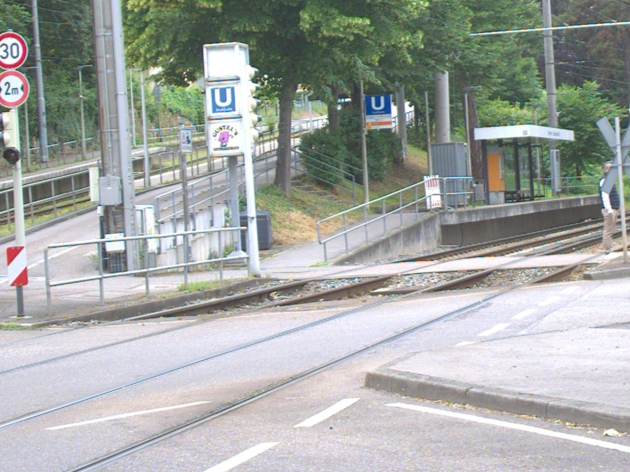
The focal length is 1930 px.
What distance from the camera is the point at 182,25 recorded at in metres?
48.3

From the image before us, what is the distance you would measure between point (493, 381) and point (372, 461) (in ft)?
9.74

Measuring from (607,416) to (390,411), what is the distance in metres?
1.87

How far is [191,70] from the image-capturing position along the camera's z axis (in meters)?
49.2

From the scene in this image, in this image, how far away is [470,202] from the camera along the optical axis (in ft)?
206

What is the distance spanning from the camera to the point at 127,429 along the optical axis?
12.8m

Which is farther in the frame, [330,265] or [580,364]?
[330,265]

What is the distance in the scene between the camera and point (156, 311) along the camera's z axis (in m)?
27.3

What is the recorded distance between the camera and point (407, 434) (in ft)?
38.6

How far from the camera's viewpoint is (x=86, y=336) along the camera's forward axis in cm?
2253

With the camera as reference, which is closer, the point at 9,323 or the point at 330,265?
the point at 9,323

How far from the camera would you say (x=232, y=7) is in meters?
46.7

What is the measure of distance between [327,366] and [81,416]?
10.6 feet

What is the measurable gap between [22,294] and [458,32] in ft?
96.1

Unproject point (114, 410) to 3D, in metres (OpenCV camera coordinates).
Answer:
(-1.45, 1.26, 14.08)

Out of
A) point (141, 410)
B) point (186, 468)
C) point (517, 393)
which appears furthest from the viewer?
point (141, 410)

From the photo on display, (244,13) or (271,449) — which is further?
(244,13)

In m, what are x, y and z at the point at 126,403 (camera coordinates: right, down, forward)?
(-1.42, 1.26, 14.70)

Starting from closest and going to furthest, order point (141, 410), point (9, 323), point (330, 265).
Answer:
point (141, 410)
point (9, 323)
point (330, 265)

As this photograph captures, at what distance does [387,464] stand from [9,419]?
13.9 ft

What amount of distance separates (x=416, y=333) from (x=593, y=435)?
8517 mm

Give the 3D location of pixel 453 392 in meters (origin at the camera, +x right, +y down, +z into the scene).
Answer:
(0.94, 1.05, 13.06)

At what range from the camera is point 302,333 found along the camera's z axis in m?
21.0
